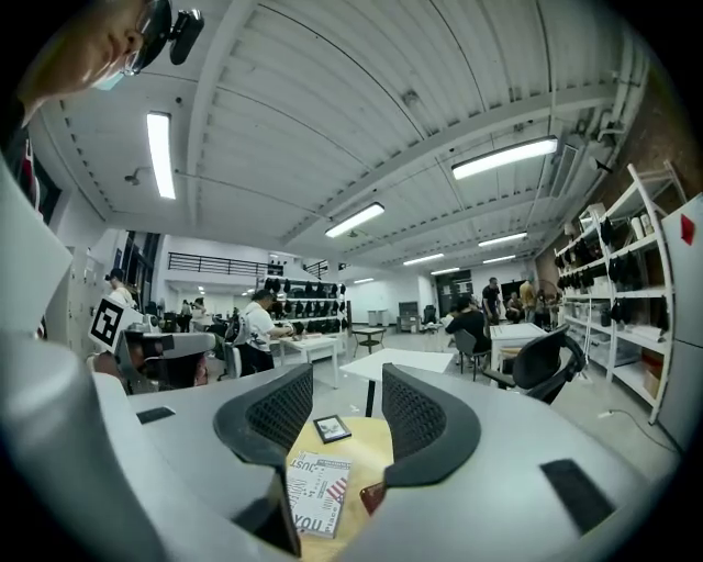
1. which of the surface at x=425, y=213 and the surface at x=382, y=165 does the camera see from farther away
I think the surface at x=425, y=213.
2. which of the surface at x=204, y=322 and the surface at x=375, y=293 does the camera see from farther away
I think the surface at x=375, y=293.
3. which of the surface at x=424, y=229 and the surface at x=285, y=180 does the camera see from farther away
I think the surface at x=424, y=229.
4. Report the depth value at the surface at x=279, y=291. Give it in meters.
The surface at x=279, y=291 sits about 3.08 meters away.
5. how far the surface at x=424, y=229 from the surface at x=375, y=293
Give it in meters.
Close to 2.68 meters.
